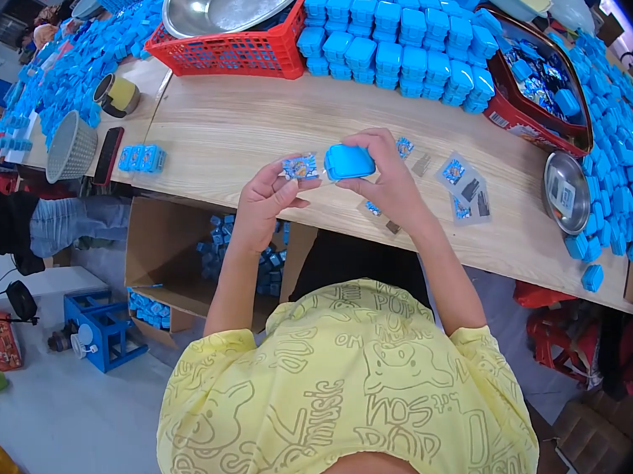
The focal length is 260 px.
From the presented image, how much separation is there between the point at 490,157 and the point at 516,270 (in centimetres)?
21.7

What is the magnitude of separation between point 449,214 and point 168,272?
3.412 feet

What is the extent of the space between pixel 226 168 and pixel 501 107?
547mm

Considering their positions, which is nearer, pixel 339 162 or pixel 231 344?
pixel 339 162

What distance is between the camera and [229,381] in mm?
219

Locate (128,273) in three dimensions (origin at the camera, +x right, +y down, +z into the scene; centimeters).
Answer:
(-68.3, 13.3, 74.6)

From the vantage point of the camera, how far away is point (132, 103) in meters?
0.487

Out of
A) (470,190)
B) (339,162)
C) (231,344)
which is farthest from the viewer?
(470,190)

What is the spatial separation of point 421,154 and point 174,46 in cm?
55.3

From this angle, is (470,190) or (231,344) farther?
(470,190)

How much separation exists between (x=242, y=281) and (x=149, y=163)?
1.105ft

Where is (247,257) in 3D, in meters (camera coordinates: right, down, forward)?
(-0.093, 0.028, 0.336)

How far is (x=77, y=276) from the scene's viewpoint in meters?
1.053

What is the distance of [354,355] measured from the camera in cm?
26.5

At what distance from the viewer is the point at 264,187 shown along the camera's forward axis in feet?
1.037

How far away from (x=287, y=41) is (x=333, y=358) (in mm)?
483

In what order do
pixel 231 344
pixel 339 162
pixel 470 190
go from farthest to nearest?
pixel 470 190
pixel 231 344
pixel 339 162

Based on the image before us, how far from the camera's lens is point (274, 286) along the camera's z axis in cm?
105.9

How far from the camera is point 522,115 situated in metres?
0.322

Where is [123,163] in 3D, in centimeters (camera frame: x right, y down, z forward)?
(-44.4, -17.4, 45.3)

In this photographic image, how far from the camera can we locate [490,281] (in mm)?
1022

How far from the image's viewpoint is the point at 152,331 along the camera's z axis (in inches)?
40.88
